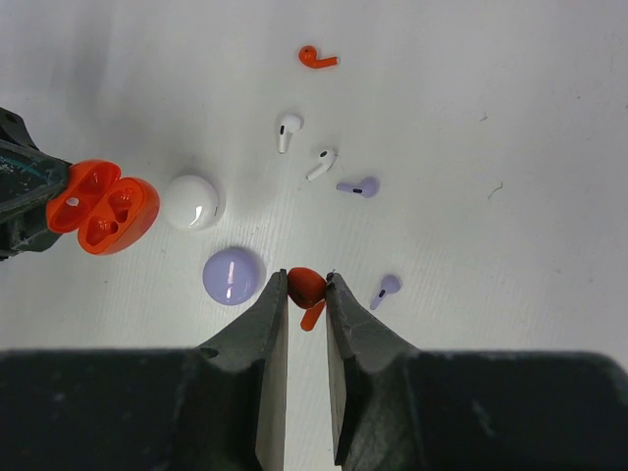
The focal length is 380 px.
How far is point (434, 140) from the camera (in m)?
0.312
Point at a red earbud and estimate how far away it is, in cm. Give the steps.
Location: (308, 53)
Edges: (299, 51), (331, 66)
Size in the image = sqrt((331 - 299)**2 + (66 - 51)**2) = 35 px
Real size ~ 2.9 cm
Depth = focal length * real size / size in the image = 380 * 2.9 / 35 = 31.5 cm
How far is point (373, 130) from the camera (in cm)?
31.7
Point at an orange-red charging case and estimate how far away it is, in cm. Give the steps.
Location: (112, 210)
Edges: (81, 244), (120, 179)
Size in the image = sqrt((120 - 81)**2 + (244 - 179)**2) = 76 px
Real size ~ 4.0 cm
Depth = focal length * real size / size in the image = 380 * 4.0 / 76 = 20.0 cm
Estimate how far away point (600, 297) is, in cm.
30.9
